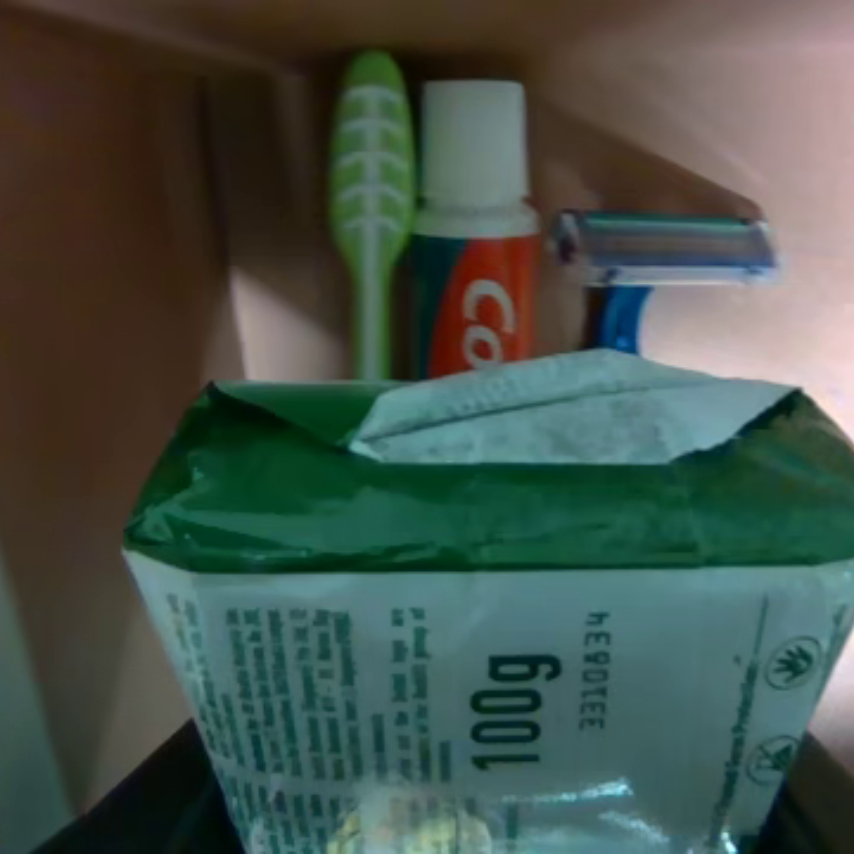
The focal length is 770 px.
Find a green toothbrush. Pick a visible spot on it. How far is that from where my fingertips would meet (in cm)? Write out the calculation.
Where the fingertips would meet: at (462, 700), depth ≈ 9.5 cm
Green toothbrush: at (373, 202), depth ≈ 11.6 cm
Ahead = object depth - fingertip depth = 11.6 - 9.5 = 2.1 cm
Right of the fingertips ≈ -1.4 cm
Down from the fingertips ≈ -6.8 cm
Distance = sqrt(ahead^2 + right^2 + down^2) = sqrt(2.1^2 + (-1.4)^2 + (-6.8)^2) = 7.3 cm
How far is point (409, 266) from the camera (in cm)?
12.3
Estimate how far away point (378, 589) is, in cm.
5.0
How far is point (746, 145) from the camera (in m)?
0.133
